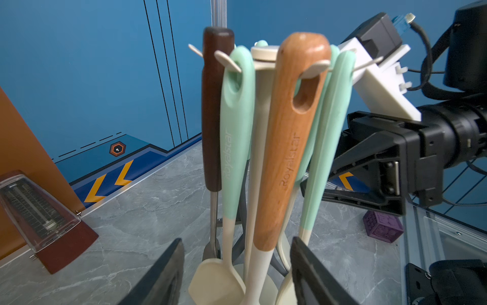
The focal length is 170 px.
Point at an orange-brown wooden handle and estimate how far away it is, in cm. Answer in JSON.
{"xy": [305, 48], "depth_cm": 6.5}
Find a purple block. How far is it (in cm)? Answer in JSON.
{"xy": [384, 229], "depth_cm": 42.3}
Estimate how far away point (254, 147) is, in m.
0.113
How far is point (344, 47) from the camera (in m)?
0.141
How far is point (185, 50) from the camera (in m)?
0.603
